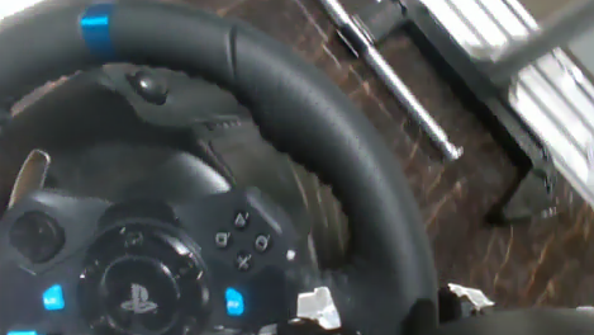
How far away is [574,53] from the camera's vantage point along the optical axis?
0.733 meters

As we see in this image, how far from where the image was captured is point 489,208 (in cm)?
56.9

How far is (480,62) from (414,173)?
172 mm

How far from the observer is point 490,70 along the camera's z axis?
64.2cm

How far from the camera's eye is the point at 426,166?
56.0cm

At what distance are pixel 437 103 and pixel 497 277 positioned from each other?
0.186 m

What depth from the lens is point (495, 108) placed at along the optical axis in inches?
23.74

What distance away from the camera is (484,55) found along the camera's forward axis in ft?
2.136

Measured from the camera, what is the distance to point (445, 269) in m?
0.518

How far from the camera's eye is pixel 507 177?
1.951 feet

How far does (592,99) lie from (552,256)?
242 mm

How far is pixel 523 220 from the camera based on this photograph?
577 mm

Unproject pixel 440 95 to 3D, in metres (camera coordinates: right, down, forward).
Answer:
(0.152, -0.076, 0.612)

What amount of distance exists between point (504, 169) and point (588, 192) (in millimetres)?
116

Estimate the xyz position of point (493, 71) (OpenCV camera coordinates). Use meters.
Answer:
(0.216, -0.105, 0.639)

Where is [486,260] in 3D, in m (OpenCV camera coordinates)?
(0.178, 0.087, 0.542)
